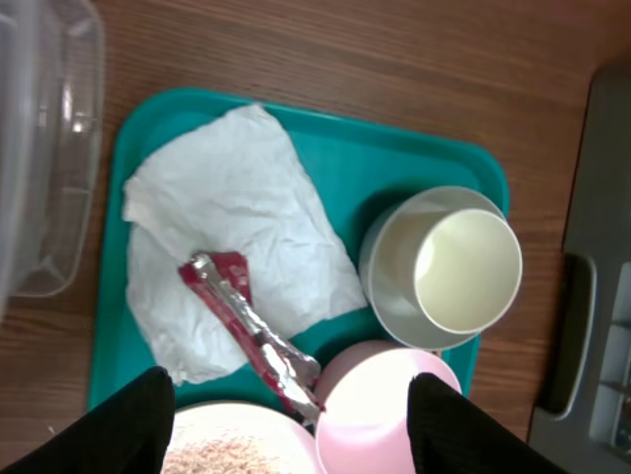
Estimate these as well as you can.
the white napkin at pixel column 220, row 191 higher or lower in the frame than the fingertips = Higher.
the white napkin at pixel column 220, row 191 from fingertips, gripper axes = Left 5.0 cm, down 2.7 cm and forward 20.3 cm.
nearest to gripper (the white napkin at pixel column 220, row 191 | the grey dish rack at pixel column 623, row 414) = The white napkin.
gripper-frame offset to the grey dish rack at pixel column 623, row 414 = Right 26.6 cm, down 20.4 cm and forward 17.3 cm.
